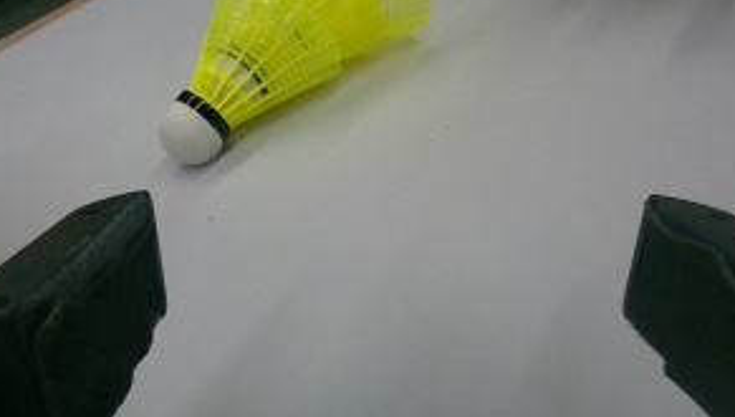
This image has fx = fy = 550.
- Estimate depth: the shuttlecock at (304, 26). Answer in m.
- 0.237 m
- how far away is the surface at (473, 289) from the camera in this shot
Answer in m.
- 0.162 m
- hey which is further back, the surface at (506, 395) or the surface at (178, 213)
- The surface at (178, 213)
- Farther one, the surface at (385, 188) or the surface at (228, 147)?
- The surface at (228, 147)
